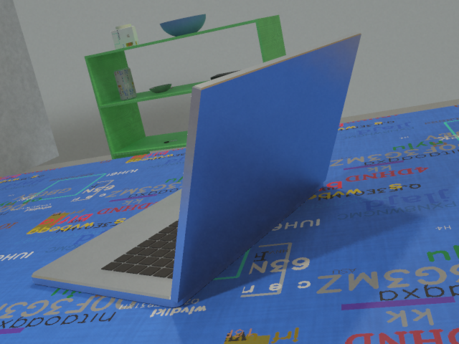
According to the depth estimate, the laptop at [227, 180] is 468 millimetres from the camera.
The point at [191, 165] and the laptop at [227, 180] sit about 66 millimetres from each other.
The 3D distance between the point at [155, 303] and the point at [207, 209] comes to 107 millimetres.
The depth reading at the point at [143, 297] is 495 millimetres.
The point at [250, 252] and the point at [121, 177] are 521 millimetres apart.
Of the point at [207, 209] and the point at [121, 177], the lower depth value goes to the point at [207, 209].
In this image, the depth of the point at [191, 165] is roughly 409 millimetres.
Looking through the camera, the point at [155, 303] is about 489 millimetres away.
